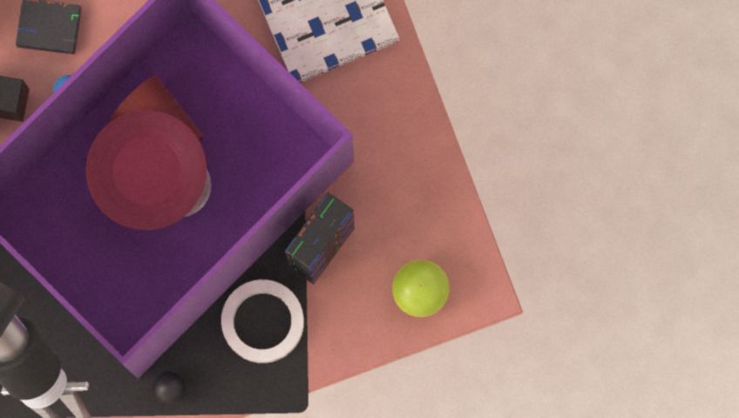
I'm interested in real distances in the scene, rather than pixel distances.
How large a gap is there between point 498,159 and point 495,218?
3.67 inches

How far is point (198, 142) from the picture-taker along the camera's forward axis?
3.55m

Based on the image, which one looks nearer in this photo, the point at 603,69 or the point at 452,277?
the point at 452,277

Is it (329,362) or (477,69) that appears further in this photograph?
(477,69)

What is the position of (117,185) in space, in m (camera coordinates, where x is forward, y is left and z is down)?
(3.559, 0.322, -0.029)

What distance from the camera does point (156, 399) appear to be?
3.62 metres

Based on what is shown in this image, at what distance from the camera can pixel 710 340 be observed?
4366 millimetres

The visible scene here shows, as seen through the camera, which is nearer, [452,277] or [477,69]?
[452,277]

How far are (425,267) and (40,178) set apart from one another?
52.2cm

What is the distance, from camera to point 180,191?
3.56 meters

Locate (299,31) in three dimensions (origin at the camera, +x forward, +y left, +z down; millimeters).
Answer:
(3667, 92, -233)

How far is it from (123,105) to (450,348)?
977 millimetres

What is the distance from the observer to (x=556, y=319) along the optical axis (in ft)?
14.34

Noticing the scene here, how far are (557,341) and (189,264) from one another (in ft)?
2.98

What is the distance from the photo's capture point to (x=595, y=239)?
4389 millimetres

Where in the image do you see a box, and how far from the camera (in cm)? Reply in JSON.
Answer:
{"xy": [321, 238], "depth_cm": 346.7}

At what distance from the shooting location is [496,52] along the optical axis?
14.535 ft

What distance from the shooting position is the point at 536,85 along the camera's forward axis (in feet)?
14.51
